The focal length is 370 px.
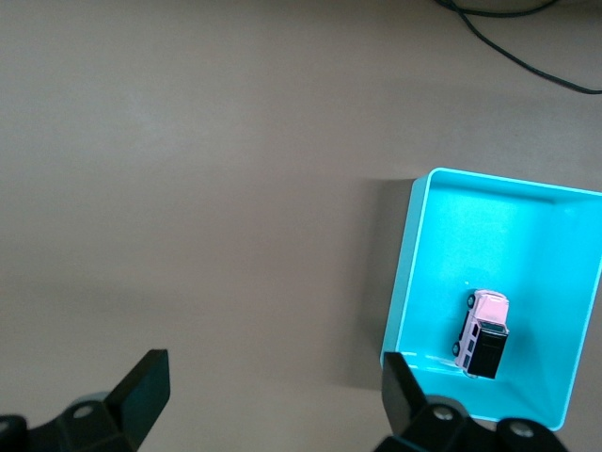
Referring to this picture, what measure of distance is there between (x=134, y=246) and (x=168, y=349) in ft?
0.58

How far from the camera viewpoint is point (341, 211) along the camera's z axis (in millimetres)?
559

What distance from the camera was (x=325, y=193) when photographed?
1.826 feet

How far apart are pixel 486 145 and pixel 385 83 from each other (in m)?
0.18

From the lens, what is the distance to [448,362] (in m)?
0.58

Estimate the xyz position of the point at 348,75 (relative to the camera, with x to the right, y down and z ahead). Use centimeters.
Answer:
(6.7, -22.5, 53.8)

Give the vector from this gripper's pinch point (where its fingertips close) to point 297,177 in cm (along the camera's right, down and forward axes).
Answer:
(0.2, -13.6, 39.1)

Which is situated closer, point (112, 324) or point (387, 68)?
point (387, 68)

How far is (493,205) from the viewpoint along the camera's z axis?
0.55 metres

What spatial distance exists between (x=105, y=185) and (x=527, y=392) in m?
0.70

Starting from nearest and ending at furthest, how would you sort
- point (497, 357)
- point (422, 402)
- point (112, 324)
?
point (422, 402)
point (497, 357)
point (112, 324)

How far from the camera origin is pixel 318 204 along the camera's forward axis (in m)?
0.56

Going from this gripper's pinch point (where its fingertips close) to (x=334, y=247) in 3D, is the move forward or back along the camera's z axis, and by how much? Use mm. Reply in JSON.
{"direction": "forward", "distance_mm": 401}

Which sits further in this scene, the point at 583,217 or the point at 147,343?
the point at 147,343

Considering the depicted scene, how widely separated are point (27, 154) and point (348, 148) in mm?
494

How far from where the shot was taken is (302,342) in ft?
1.91

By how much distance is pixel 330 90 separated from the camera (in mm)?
541

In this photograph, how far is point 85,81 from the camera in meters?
0.55

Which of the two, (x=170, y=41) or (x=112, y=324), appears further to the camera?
(x=112, y=324)

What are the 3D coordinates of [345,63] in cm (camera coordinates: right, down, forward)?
(6.3, -24.3, 53.7)

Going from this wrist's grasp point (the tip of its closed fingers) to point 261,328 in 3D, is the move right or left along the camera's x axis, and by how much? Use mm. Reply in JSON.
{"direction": "left", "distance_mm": 55}

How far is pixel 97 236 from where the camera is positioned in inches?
22.39

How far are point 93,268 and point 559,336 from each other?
68.7 cm

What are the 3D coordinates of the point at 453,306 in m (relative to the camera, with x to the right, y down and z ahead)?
(0.237, 0.124, 0.571)

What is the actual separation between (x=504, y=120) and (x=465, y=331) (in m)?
0.33

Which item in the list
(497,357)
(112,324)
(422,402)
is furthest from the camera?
(112,324)

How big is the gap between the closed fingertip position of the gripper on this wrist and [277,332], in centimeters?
43.1
